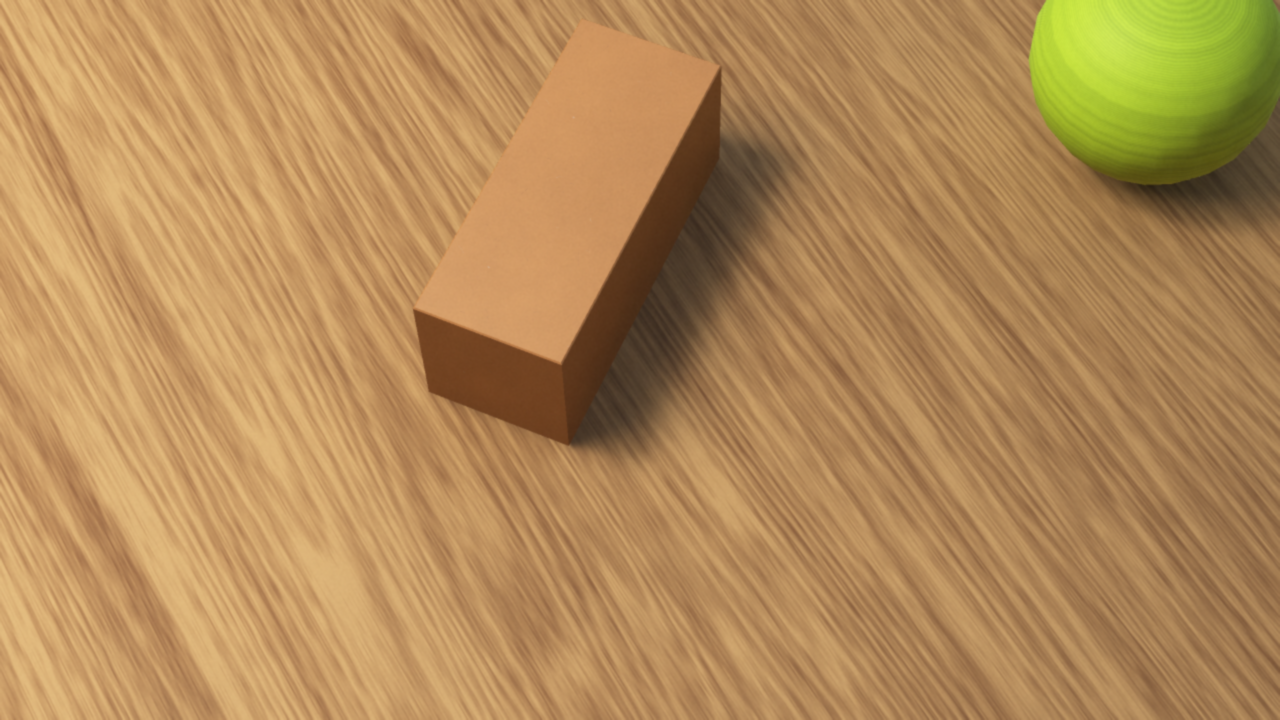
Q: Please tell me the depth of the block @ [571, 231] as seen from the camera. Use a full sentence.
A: The block @ [571, 231] sits 61.5 cm from the camera.
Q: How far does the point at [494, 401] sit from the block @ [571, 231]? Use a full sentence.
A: The straight-line distance between the block @ [571, 231] and the point at [494, 401] is 5.3 cm.
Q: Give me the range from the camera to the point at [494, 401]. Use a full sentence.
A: The camera sees the point at [494, 401] at a depth of 62.9 cm.
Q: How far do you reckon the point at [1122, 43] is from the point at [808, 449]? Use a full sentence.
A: Measured point to point, the point at [1122, 43] and the point at [808, 449] are 14.2 cm apart.
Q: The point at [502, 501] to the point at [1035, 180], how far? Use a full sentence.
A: The distance from the point at [502, 501] to the point at [1035, 180] is 18.9 cm.
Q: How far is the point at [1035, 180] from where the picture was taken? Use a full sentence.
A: The point at [1035, 180] sits 67.6 cm from the camera.
